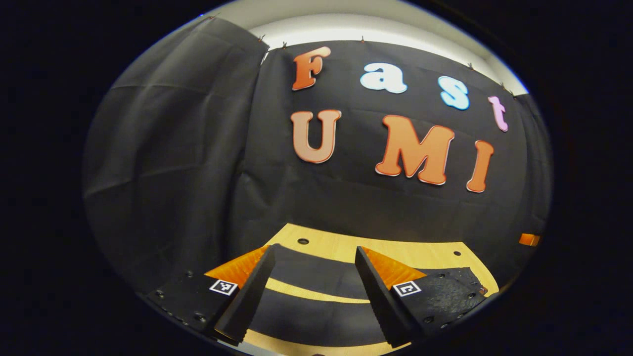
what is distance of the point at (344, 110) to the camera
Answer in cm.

59.3 cm from the camera.

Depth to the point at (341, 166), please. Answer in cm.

65.2 cm.

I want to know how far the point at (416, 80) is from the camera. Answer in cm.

44.3 cm.

